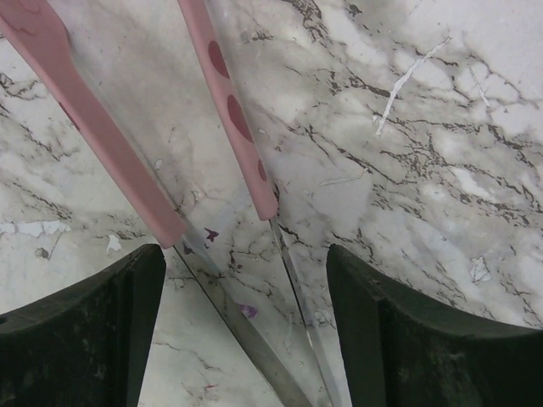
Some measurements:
Tell me how far into the scene the spot at 322,272 sits, measured from the camera. I need it in centimeters.
16.3 centimetres

Could you estimate how far the spot at 529,91 is from the camera (centimeters)?
14.2 centimetres

What distance is the spot at 368,41 from the camera at (centimeters)?
14.2 centimetres

What's the distance to the spot at 347,355 from the camera position (centimeters)?
11.5 centimetres

I'd like to know the distance between the spot at 368,41 and the spot at 322,272. I need it in centimeters.
9.6 centimetres

Looking at this photo, what's the depth of the spot at 483,80 (centimeters)?
14.2 centimetres

